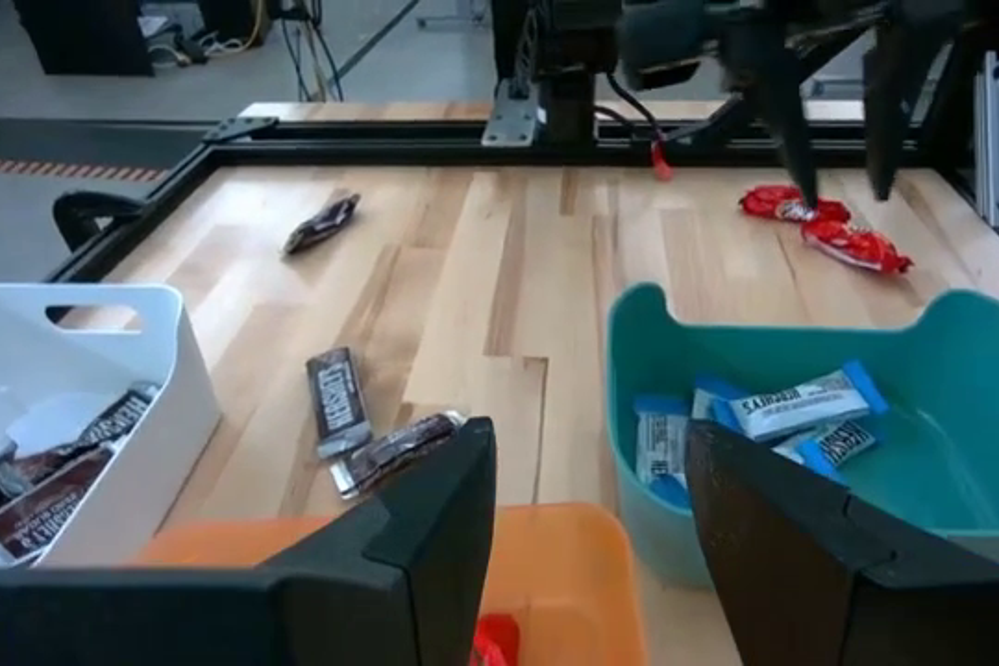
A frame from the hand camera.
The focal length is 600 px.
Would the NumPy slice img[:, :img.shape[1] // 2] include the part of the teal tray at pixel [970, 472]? No.
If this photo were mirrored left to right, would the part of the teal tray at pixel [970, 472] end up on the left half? Yes.
